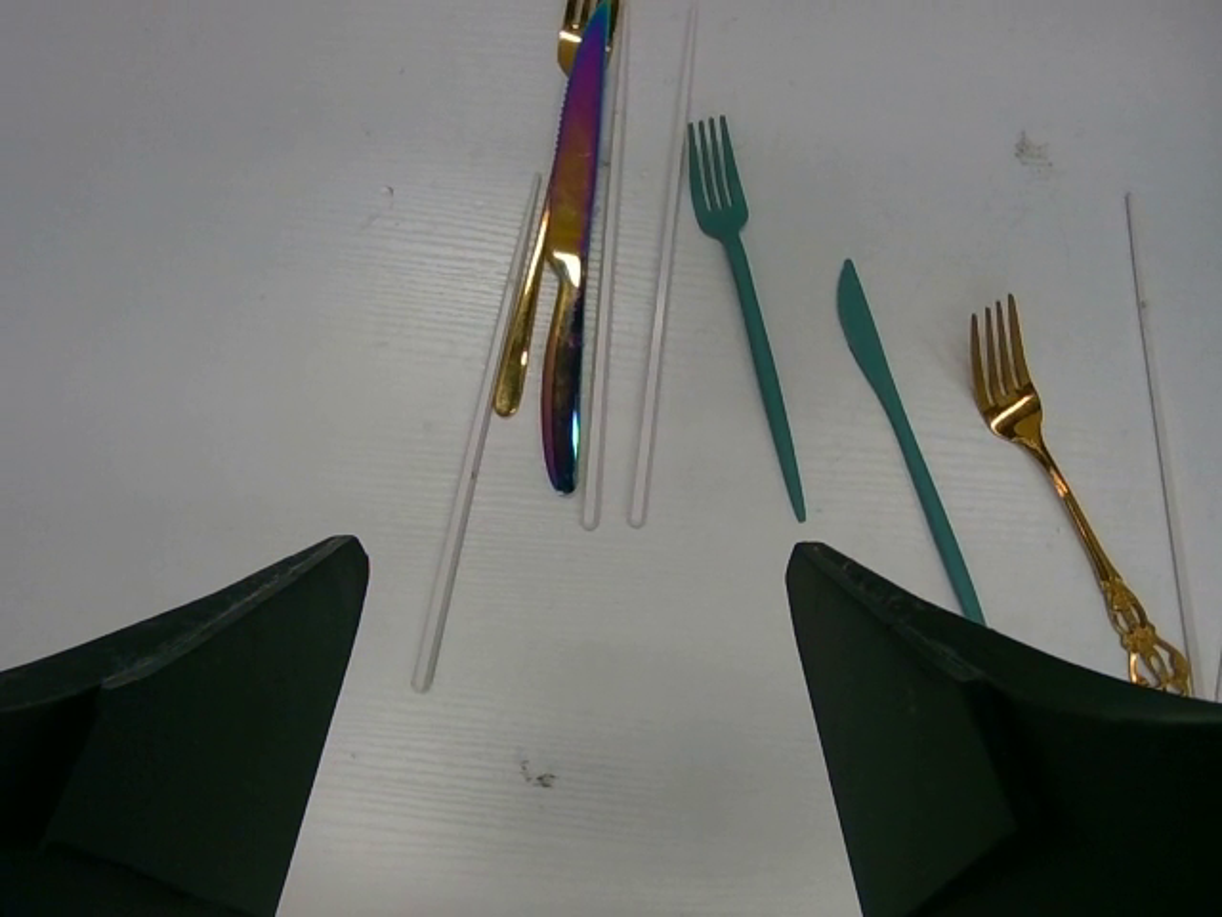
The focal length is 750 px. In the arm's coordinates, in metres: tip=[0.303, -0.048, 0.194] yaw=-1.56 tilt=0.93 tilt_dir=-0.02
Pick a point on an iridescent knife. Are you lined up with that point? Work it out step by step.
Iridescent knife: at (573, 249)
Spot straight below the gripper: (571, 530)
Offset right in the picture: about 0.000 m
Offset up in the picture: about 0.121 m
Picture right, in the arm's axes = (cos(yaw), sin(yaw)) = (cos(-1.56), sin(-1.56)) = (0.011, -1.000)
Picture up, in the arm's axes = (-sin(yaw), cos(yaw)) = (1.000, 0.011)
Move = offset right * picture right + offset up * picture up = 0.000 * (0.011, -1.000) + 0.121 * (1.000, 0.011) = (0.121, 0.001) m
Goal = tip + move = (0.303, -0.048) + (0.121, 0.001) = (0.424, -0.047) m
Length of the move = sqrt(0.121^2 + 0.001^2) = 0.121 m
Lined up (within 0.02 m)? 0.121 >= 0.02, so no
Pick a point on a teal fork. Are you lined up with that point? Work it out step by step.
Teal fork: at (749, 306)
Spot straight below the gripper: (571, 530)
Offset right in the picture: about 0.076 m
Offset up in the picture: about 0.097 m
Picture right, in the arm's axes = (cos(yaw), sin(yaw)) = (cos(-1.56), sin(-1.56)) = (0.011, -1.000)
Picture up, in the arm's axes = (-sin(yaw), cos(yaw)) = (1.000, 0.011)
Move = offset right * picture right + offset up * picture up = 0.076 * (0.011, -1.000) + 0.097 * (1.000, 0.011) = (0.098, -0.075) m
Goal = tip + move = (0.303, -0.048) + (0.098, -0.075) = (0.401, -0.123) m
Length of the move = sqrt(0.098^2 + (-0.075)^2) = 0.123 m
Lined up (within 0.02 m)? 0.123 >= 0.02, so no
